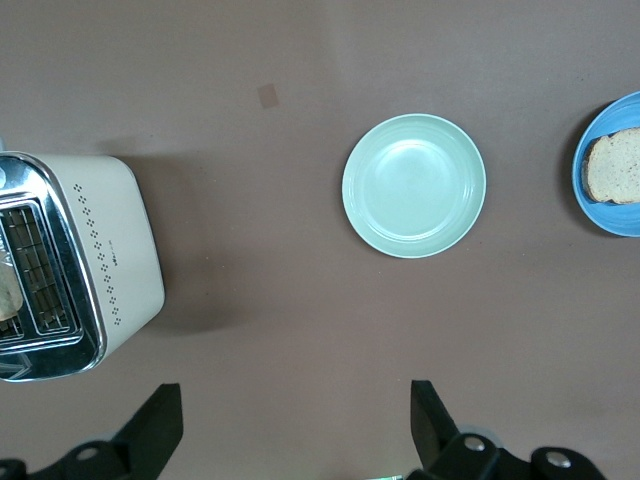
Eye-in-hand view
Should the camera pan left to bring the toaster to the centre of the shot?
yes
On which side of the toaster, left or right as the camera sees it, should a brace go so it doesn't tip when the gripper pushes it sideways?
left
